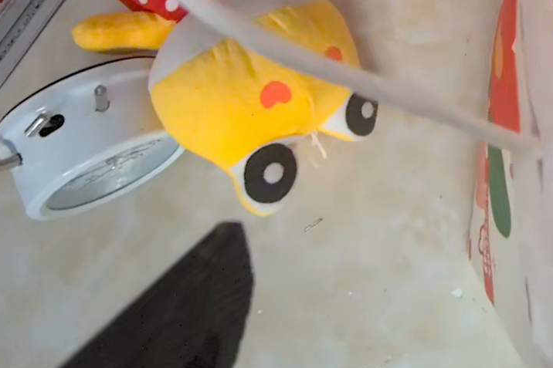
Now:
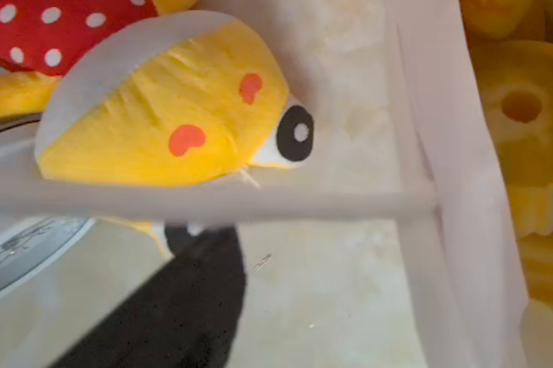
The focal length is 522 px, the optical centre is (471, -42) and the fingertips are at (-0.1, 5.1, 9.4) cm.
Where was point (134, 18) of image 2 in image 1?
out of view
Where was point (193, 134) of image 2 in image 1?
[281, 91]
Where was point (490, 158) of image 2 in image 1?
out of view
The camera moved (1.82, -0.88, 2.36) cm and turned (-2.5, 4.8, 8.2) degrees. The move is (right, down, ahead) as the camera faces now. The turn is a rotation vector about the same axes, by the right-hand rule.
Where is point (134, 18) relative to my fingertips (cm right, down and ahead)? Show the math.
Same point in image 1: out of view, so can't triangulate
Estimated depth ≈ 28.1 cm
Right of the camera ≈ -18.3 cm
Down from the camera ≈ 3.1 cm
From the fingertips = (right, down, depth) - fingertips = (-18.3, 3.1, 28.1) - (-0.1, 5.1, 9.4) = (-18.2, -2.0, 18.7) cm
Would closing now pinch that exact spot? no
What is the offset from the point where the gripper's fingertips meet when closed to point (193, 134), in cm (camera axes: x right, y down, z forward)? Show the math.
Same point in image 1: (281, 91)
Lens distortion: small
Corrected for the turn = (281, 91) rotated by (2.5, -4.8, -8.2) degrees = (253, 100)
Parallax in x = 253 - 193 = 60 px
Pixels from centre = 253 - 471 = -218 px
Depth = (focal length * move right - pixels from centre * move ahead) / parallax = (522 * 1.82 - (-218) * 2.36) / 60 = (950.04 - (-514.48)) / 60 = 1464.52 / 60 = 24.4 cm
Right of the camera ≈ -13.1 cm
Down from the camera ≈ 7.7 cm
From the fingertips = (right, down, depth) - fingertips = (-13.1, 7.7, 24.4) - (-0.1, 5.1, 9.4) = (-13.0, 2.6, 15.0) cm
Would closing now pinch that exact spot? no
